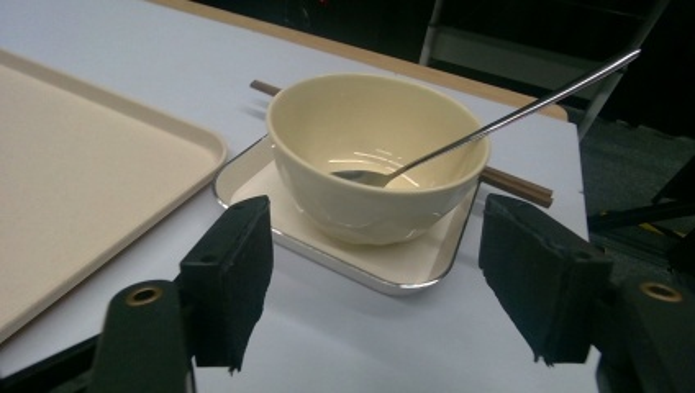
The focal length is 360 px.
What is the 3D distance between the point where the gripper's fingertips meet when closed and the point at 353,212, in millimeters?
52

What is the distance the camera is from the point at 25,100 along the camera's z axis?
0.285 m

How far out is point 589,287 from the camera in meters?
0.066

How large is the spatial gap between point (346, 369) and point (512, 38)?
1.732 metres

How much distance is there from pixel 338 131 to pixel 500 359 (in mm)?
165

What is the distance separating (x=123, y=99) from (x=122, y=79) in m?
0.072

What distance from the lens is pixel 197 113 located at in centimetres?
30.6

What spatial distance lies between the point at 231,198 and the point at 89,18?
1.280 ft

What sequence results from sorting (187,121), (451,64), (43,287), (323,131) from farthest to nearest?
(451,64), (187,121), (323,131), (43,287)

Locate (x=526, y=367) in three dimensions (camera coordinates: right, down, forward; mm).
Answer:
(87, 83, 172)

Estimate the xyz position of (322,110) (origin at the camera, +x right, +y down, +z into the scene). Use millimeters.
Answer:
(-16, -56, 234)

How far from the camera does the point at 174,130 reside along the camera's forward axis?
0.887 ft

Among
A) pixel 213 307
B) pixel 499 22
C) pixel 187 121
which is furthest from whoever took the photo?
pixel 499 22

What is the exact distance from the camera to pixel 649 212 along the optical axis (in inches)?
43.26

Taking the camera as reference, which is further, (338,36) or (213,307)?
(338,36)

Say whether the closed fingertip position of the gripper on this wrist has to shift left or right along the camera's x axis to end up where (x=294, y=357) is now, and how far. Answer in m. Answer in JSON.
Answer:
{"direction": "left", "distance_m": 0.033}

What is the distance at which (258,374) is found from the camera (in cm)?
15.6

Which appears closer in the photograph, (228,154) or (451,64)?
(228,154)

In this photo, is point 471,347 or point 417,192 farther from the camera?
point 471,347

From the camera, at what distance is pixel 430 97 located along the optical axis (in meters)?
0.230

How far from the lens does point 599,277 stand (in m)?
0.065

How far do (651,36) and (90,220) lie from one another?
2165mm

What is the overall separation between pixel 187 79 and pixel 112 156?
13.5 cm

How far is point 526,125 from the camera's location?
35.8cm

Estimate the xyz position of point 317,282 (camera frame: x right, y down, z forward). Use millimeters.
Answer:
(-16, 47, 194)

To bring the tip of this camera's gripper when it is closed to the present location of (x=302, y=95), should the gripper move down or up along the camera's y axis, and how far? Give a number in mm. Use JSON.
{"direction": "up", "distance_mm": 69}

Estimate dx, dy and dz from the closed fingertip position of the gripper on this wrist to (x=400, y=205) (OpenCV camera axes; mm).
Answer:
(15, -3, 44)
